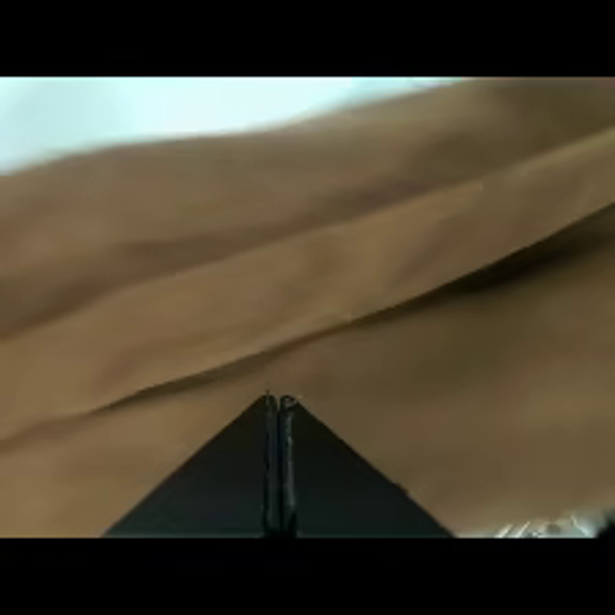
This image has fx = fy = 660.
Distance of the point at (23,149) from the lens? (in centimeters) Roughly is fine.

23

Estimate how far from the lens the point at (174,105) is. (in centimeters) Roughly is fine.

26

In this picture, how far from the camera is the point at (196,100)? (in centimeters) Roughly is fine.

27

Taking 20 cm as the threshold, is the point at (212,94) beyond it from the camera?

yes

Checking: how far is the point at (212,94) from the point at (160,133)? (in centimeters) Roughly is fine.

3

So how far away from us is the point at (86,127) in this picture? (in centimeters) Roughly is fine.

24

